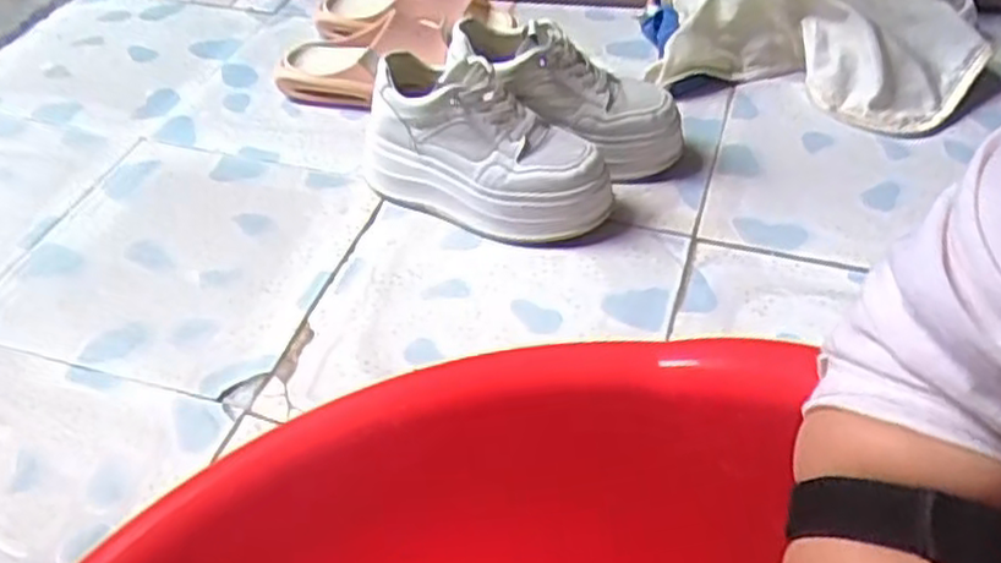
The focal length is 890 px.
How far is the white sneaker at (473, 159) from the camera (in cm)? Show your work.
Edges: (371, 106), (613, 197)
True span across the line of sight ≈ 23.8 cm
Span in pixels = √((613 − 371)² + (197 − 106)²) = 259 px
Depth = focal length × true span ÷ span in pixels = 890 × 23.8 ÷ 259 = 81.8 cm
